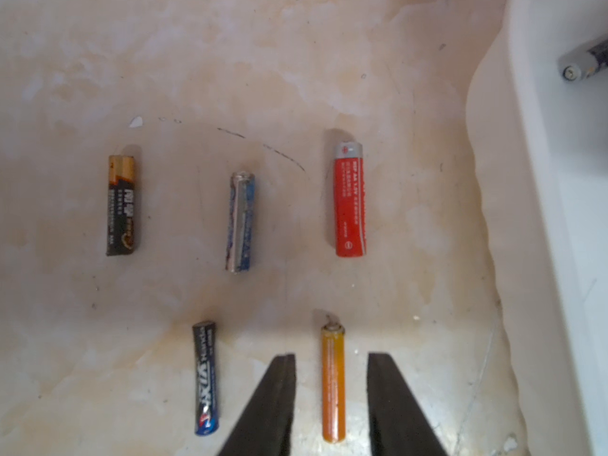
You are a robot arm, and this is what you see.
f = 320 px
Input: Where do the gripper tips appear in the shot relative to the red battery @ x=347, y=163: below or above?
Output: below
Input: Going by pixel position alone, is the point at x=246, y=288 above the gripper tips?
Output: yes
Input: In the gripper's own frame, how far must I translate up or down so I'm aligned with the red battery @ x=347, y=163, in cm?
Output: 3.4 cm up
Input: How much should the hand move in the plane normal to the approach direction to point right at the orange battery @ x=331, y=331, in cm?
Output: 0.2 cm right / 2.5 cm down
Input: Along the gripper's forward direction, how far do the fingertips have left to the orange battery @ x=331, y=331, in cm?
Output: 3.5 cm
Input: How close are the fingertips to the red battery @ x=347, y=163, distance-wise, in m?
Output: 0.078 m
